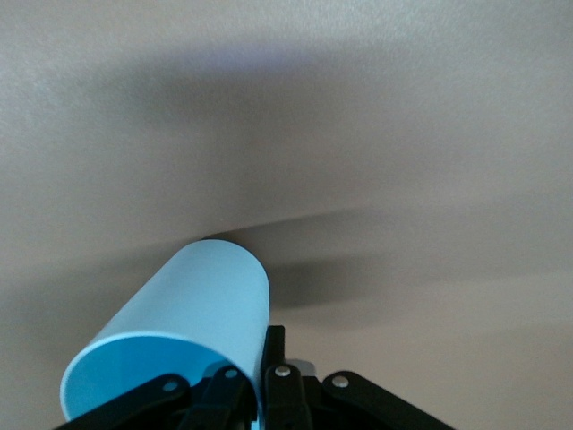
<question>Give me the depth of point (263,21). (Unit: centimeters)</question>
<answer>The camera is 14.0 cm from point (263,21).</answer>
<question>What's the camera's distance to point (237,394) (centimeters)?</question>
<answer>10.5 cm, roughly.</answer>
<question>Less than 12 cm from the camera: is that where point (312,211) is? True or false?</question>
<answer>False.</answer>
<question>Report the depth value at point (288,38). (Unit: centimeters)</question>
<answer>About 14.3 cm from the camera.</answer>
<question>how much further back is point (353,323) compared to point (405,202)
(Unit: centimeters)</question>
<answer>Around 3.6 cm, I think.</answer>
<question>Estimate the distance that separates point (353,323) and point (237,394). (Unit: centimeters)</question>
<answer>Somewhere around 11.8 cm.</answer>
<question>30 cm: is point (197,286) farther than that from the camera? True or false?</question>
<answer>False.</answer>
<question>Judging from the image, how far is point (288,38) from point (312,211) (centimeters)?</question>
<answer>Just about 8.0 cm.</answer>
